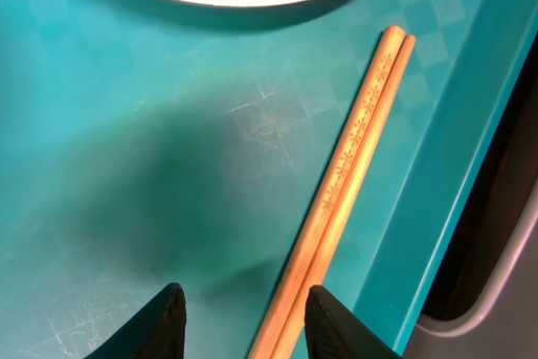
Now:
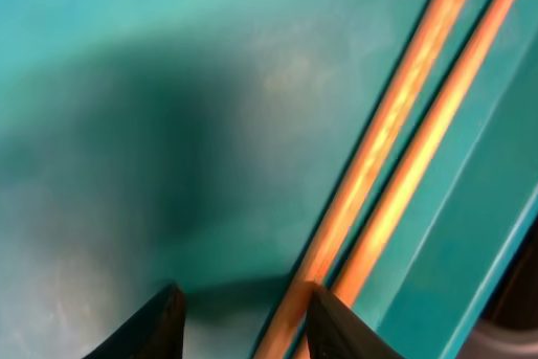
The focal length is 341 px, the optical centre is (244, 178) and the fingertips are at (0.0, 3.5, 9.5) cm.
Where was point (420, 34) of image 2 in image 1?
[358, 101]
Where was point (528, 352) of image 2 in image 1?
[454, 335]
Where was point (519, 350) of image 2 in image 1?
[448, 334]
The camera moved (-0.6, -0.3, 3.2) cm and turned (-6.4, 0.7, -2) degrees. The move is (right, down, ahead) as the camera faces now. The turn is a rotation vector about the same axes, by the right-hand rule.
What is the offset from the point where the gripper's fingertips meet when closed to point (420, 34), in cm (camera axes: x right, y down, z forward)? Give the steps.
Match in image 1: (358, 101)
Lens distortion: small
Corrected for the turn = (358, 101) rotated by (6.4, -0.7, 2) degrees = (360, 64)
Disparity in x = 360 − 420 = -60 px
Pixels from centre = 360 − 244 = 116 px
Depth = (focal length × move right − pixels from centre × move ahead) / disparity = (341 × (-0.6) − 116 × 3.2) / (-60) = (-204.6 − 371.2) / (-60) = -575.8 / (-60) = 9.6 cm
Right of the camera = (x − centre x) × depth / focal length = (420 − 244) × 9.6 / 341 = 5.0 cm
Down from the camera = (y − centre y) × depth / focal length = (34 − 178) × 9.6 / 341 = -4.1 cm
From the fingertips = (right, down, depth) − fingertips = (5.0, -4.1, 9.6) − (0.0, 3.5, 9.5) = (5.0, -7.6, 0.1) cm
Would closing now pinch that exact spot? no
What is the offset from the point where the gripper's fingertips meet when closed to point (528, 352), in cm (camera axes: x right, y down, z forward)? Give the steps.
Match in image 1: (454, 335)
Lens distortion: small
Corrected for the turn = (454, 335) rotated by (6.4, -0.7, 2) degrees = (435, 297)
Disparity in x = 435 − 528 = -93 px
Pixels from centre = 435 − 244 = 191 px
Depth = (focal length × move right − pixels from centre × move ahead) / disparity = (341 × (-0.6) − 191 × 3.2) / (-93) = (-204.6 − 611.2) / (-93) = -815.8 / (-93) = 8.8 cm
Right of the camera = (x − centre x) × depth / focal length = (528 − 244) × 8.8 / 341 = 7.3 cm
Down from the camera = (y − centre y) × depth / focal length = (352 − 178) × 8.8 / 341 = 4.5 cm
From the fingertips = (right, down, depth) − fingertips = (7.3, 4.5, 8.8) − (0.0, 3.5, 9.5) = (7.3, 1.0, -0.7) cm
Would closing now pinch that exact spot? no
